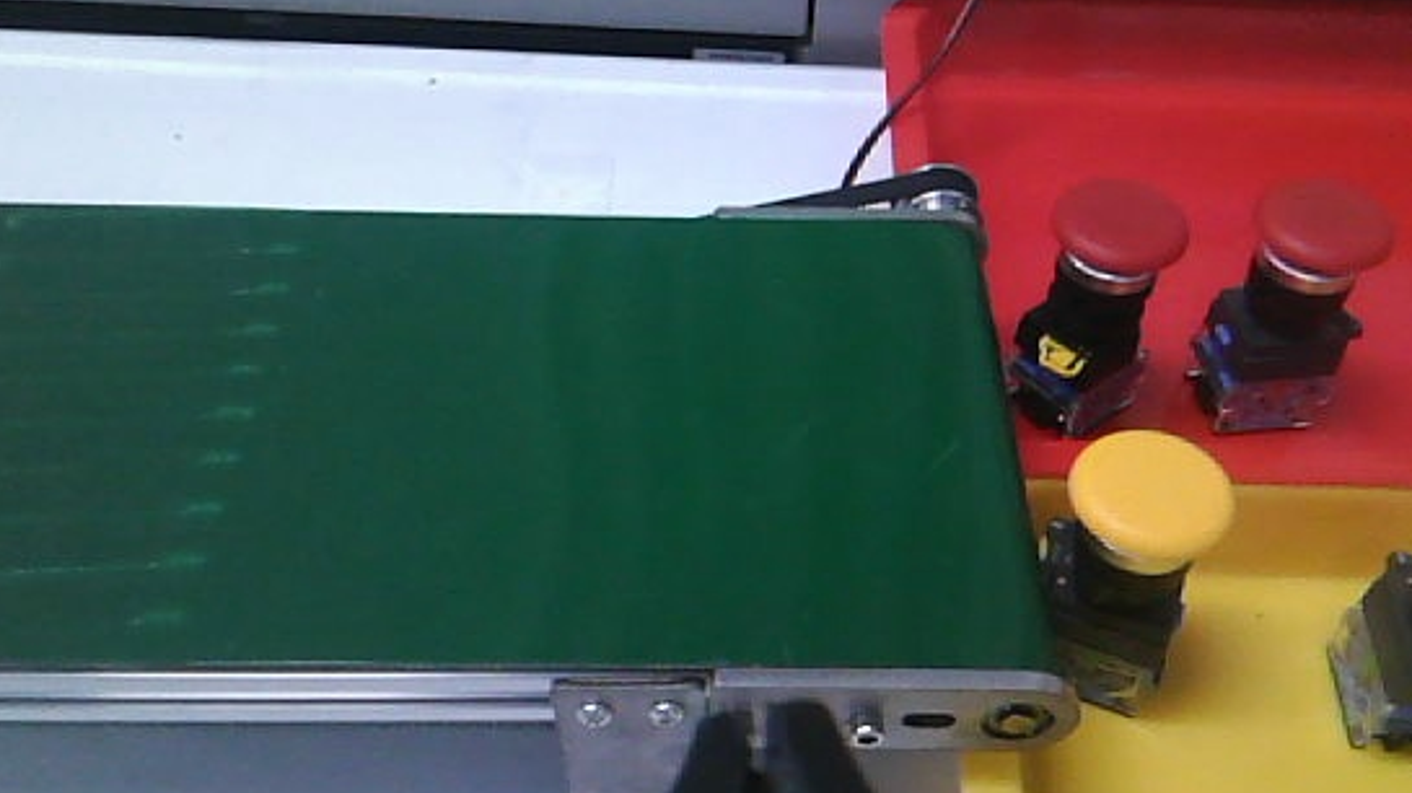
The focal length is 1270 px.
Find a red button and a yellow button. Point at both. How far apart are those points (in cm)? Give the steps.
Red button: pixel (1115, 224), depth ~ 35.6 cm
Yellow button: pixel (1156, 501), depth ~ 29.6 cm
Gap in the image plane ~ 7.6 cm
Depth gap = 35.6 - 29.6 = 6.0 cm
Straight-line distance = sqrt(gap in the image plane**2 + depth gap**2) = sqrt(7.6**2 + 6.0**2) = 9.7 cm
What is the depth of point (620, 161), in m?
0.50
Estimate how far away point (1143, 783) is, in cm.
33.2
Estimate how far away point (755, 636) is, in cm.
27.8
